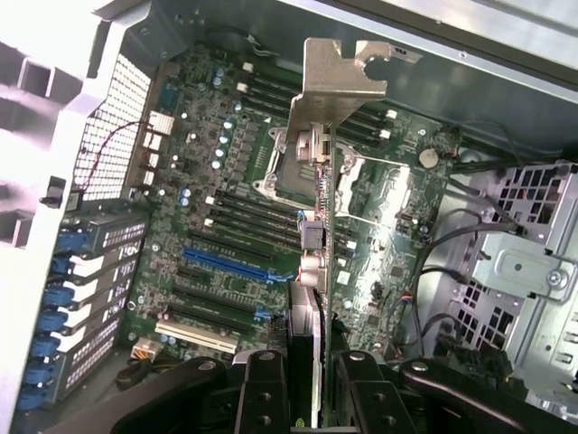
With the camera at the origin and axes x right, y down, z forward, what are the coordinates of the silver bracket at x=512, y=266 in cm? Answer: [18.9, 3.8, 29.7]
